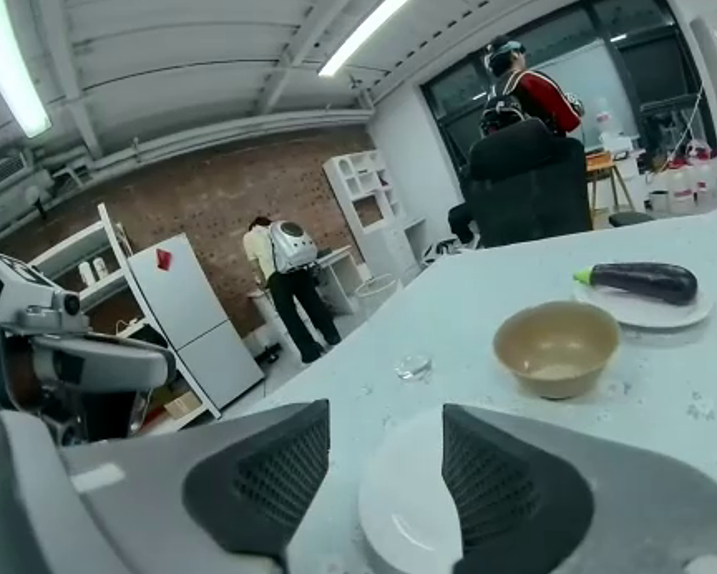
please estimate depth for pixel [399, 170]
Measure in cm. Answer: approx. 374.7 cm
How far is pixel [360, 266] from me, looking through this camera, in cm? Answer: approx. 362.5 cm
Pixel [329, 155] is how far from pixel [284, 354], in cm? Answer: approx. 279.0 cm
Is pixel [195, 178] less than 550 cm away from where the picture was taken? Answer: yep
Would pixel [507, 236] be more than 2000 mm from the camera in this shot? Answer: nope
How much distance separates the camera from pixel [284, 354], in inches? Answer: approx. 104.9 in
